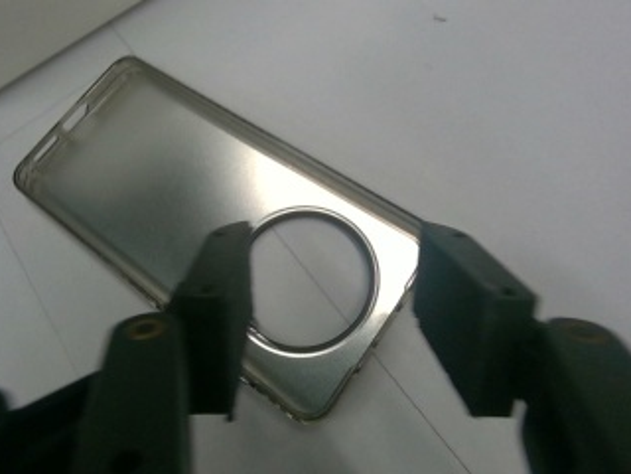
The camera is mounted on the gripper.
The translucent grey phone case at (154,178) and the point at (174,263) are 40 millimetres apart.
Looking through the camera, the translucent grey phone case at (154,178) is about 181 millimetres away.
The distance from the camera to the point at (174,263) is 168 millimetres.
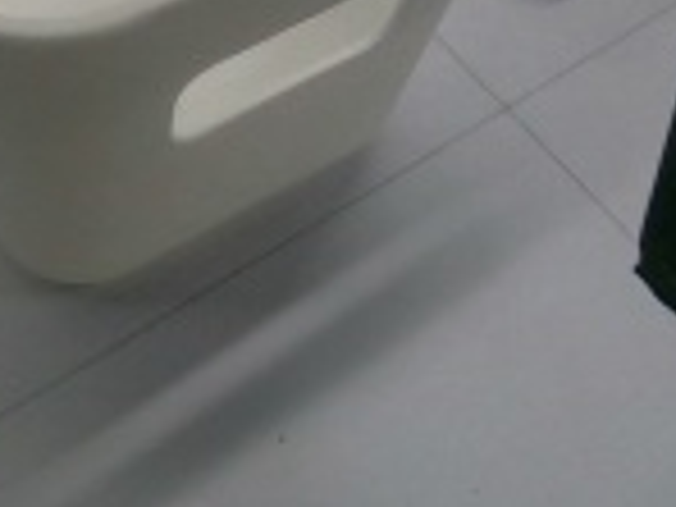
The point at (399,422) and the white bin at (43,125) are 97 millimetres apart.
Looking through the camera, the point at (614,226) is about 218 millimetres away.
The distance from the camera to the point at (408,367) is 198 millimetres.
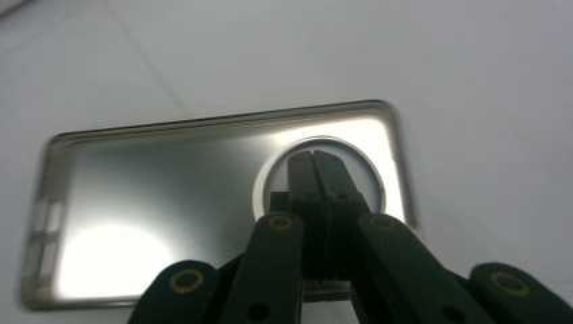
The point at (189,34) and the point at (497,23) are 163 millimetres apart.
Looking through the camera, the point at (122,299) is about 127 millimetres away.
The distance from the camera to the point at (508,243) is 121 millimetres.
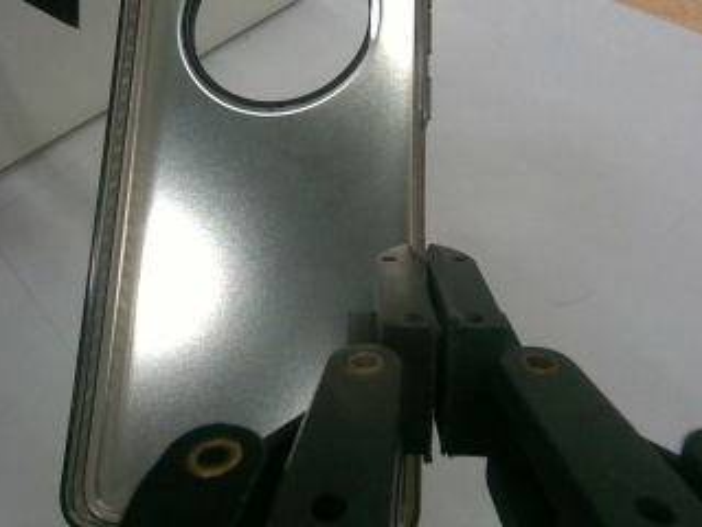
The point at (132,288) and the point at (380,45) are 75 millimetres apart.
Looking through the camera, the case at (242,240) is about 102 millimetres away.
The distance from the camera to the point at (481,328) is 71 millimetres.
